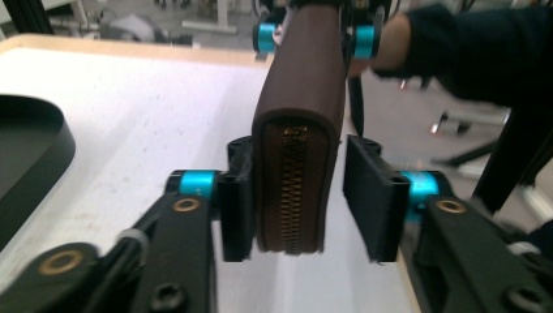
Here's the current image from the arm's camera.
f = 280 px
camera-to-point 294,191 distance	0.09 meters
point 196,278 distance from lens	0.05 meters
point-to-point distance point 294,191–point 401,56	0.25 meters
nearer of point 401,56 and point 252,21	point 401,56
